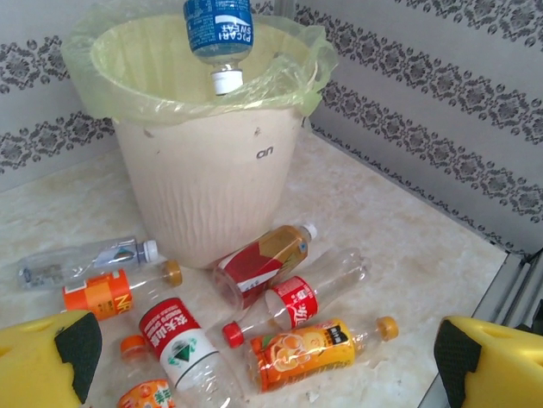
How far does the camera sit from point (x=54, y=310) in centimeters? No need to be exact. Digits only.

45

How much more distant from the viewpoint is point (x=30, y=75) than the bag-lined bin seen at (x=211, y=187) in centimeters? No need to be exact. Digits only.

14

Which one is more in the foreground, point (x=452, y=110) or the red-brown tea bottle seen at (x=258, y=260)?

red-brown tea bottle seen at (x=258, y=260)

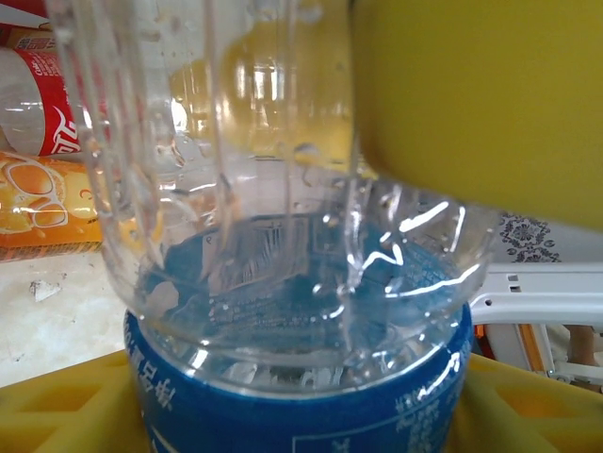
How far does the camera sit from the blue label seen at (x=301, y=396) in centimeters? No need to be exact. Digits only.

6

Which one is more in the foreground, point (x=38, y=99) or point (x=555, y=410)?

point (x=555, y=410)

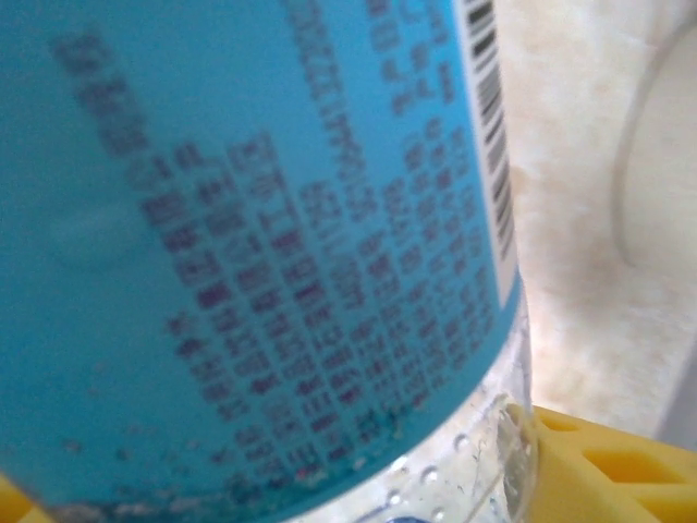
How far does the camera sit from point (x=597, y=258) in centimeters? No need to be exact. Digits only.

36

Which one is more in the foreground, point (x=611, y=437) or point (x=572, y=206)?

point (x=611, y=437)

